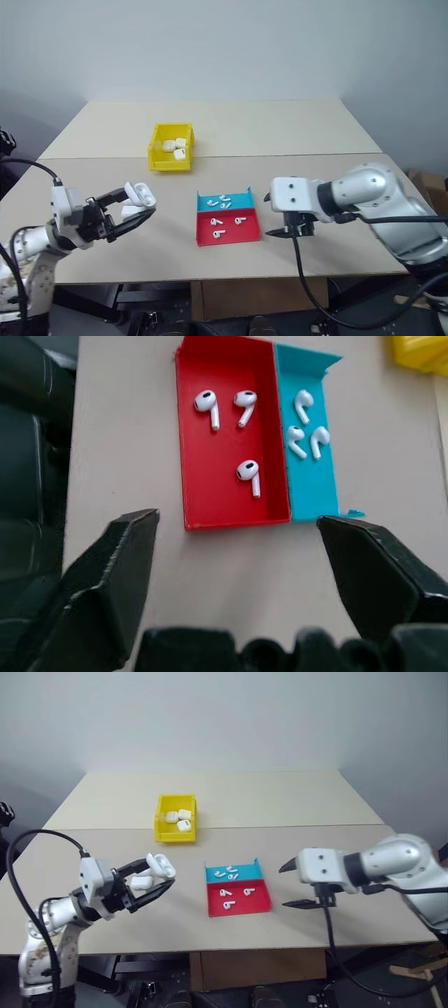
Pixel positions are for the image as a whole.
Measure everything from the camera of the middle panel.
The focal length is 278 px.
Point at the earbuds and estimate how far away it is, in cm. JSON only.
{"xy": [245, 405], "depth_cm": 23.2}
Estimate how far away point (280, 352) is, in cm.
23.3
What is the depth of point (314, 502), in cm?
24.7
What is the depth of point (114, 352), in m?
0.210
